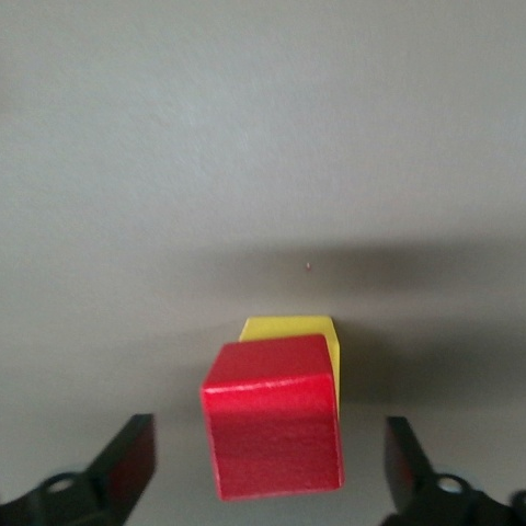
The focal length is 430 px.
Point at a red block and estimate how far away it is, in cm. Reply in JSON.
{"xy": [267, 389], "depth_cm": 17.4}
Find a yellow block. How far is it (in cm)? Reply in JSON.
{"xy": [261, 328], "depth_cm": 24.7}
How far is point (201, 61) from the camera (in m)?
0.23
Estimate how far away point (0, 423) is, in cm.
26.7
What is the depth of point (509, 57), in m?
0.23
